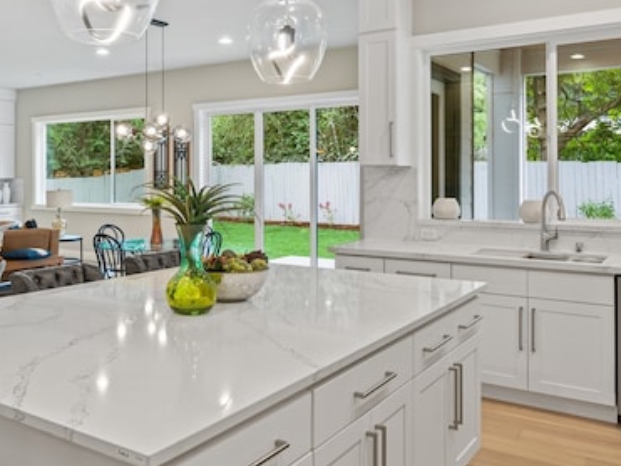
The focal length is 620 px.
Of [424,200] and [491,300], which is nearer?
[491,300]

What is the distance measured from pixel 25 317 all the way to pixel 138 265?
1.26 m

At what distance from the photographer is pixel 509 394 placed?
403cm

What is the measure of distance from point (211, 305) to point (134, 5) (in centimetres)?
100

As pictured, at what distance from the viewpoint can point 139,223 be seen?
28.9 feet

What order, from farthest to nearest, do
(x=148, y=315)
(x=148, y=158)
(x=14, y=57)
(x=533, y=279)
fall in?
(x=148, y=158) > (x=14, y=57) > (x=533, y=279) > (x=148, y=315)

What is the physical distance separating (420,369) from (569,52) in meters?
3.03

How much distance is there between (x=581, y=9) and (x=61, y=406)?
4080 millimetres

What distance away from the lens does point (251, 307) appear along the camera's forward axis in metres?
2.21

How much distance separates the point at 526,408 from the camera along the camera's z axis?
3.96 m

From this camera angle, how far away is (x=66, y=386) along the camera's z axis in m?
1.33

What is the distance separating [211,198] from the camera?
208 centimetres

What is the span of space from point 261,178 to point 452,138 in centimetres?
358

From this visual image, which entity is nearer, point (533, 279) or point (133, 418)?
point (133, 418)

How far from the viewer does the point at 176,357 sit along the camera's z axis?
1.57 meters

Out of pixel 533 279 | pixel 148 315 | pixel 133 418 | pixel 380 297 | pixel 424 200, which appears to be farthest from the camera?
pixel 424 200

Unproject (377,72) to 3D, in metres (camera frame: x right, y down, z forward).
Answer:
(0.47, -1.14, 4.44)

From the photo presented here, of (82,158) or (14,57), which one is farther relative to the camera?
(82,158)

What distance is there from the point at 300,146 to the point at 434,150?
310 cm

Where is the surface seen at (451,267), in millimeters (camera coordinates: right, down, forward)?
(848, 203, 3998)

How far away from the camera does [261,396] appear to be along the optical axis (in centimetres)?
132

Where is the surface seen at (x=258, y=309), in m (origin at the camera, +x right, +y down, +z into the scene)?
(-0.19, 0.26, 2.19)

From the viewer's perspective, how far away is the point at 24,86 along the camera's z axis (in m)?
9.59
